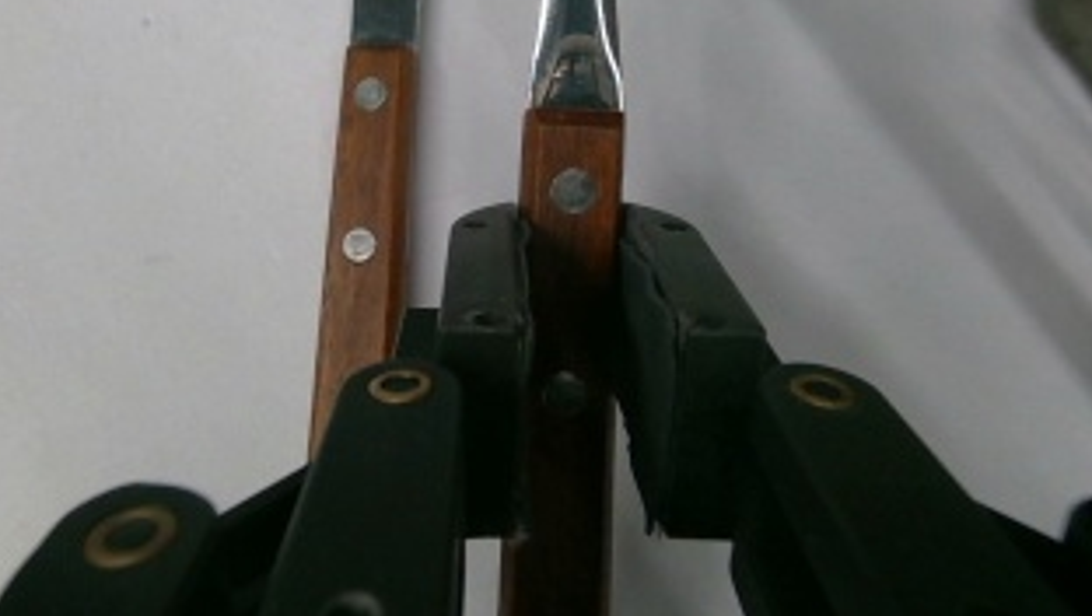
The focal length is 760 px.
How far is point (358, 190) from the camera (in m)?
0.132
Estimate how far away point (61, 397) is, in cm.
14.5
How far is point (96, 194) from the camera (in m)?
0.149
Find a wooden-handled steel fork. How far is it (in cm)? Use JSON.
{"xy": [575, 54], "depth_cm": 8.3}
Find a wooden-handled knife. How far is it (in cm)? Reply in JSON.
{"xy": [365, 194], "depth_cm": 13.2}
